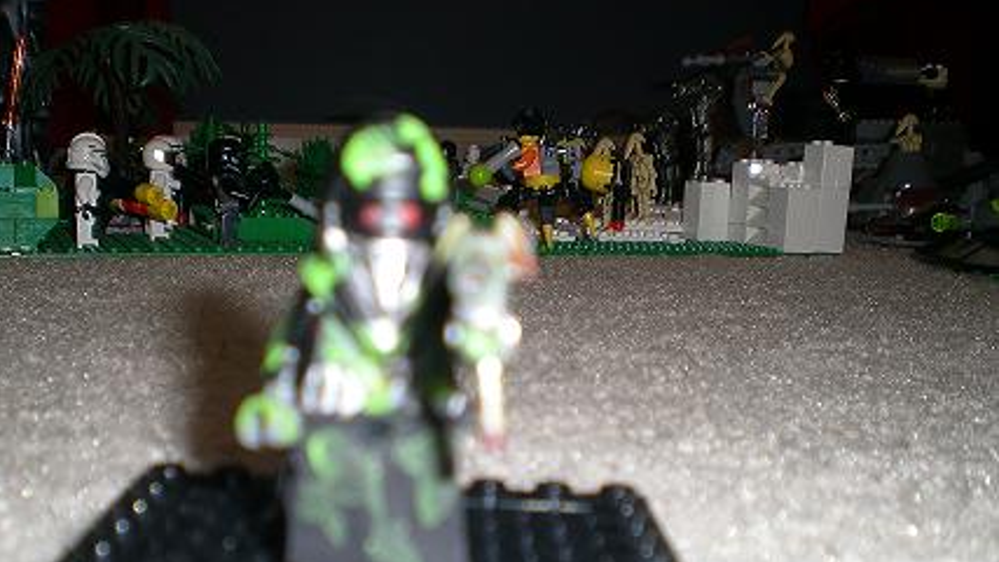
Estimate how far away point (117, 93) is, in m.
0.522
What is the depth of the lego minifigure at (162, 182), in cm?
52.0
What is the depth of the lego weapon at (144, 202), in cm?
50.5
